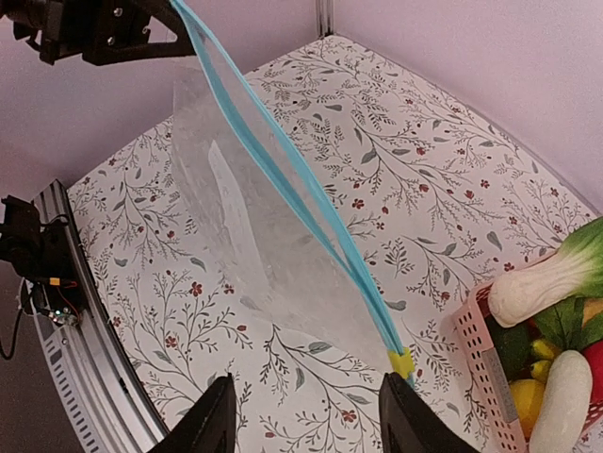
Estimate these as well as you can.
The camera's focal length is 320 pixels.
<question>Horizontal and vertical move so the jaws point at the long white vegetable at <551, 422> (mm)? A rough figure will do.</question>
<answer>right by 229 millimeters and down by 161 millimeters</answer>
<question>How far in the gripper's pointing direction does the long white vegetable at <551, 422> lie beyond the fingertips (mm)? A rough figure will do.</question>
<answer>around 36 millimeters</answer>
